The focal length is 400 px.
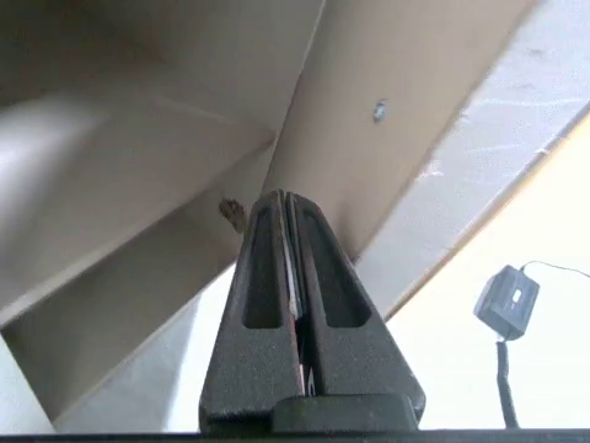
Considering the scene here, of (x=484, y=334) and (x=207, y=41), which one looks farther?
(x=484, y=334)

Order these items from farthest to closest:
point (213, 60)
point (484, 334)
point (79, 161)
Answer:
1. point (484, 334)
2. point (213, 60)
3. point (79, 161)

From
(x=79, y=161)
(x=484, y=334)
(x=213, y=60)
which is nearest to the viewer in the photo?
(x=79, y=161)

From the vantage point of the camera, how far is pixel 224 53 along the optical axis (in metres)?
0.52

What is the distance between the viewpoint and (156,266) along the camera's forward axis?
64.9cm

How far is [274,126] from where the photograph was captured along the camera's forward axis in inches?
21.07

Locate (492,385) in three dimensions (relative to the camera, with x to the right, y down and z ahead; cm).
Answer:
(42.1, 35.2, 89.1)

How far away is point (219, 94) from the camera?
21.96 inches

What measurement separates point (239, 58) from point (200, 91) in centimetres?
8.0

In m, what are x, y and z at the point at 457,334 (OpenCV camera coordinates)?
(0.371, 0.259, 0.953)

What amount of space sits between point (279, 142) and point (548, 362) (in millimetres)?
883

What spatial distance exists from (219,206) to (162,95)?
20.9cm

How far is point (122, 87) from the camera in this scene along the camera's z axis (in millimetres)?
510

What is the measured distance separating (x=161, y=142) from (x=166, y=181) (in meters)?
0.07

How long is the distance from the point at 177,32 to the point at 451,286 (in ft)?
2.75

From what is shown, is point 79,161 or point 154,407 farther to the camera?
point 154,407

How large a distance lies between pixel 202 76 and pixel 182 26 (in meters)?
0.07

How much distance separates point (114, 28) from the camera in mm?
601

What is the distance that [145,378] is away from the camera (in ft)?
2.18

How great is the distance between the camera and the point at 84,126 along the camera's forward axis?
437 millimetres

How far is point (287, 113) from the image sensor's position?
20.26 inches

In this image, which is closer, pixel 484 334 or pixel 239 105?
pixel 239 105

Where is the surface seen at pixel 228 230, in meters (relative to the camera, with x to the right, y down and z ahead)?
(-0.118, 0.016, 0.689)
